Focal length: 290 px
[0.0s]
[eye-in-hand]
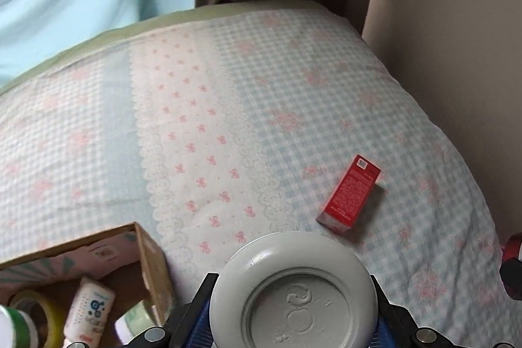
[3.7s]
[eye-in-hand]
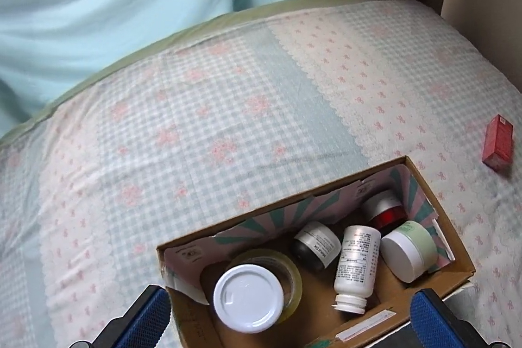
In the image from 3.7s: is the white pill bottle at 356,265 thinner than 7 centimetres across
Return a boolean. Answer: true
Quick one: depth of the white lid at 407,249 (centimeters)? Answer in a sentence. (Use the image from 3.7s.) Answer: Its depth is about 31 centimetres.
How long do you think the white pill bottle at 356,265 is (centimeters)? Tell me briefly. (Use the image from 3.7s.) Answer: 11 centimetres, roughly.
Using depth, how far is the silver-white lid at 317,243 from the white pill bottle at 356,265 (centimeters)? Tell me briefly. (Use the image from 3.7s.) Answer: Roughly 5 centimetres in a straight line.
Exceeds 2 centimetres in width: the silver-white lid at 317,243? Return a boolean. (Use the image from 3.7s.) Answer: true
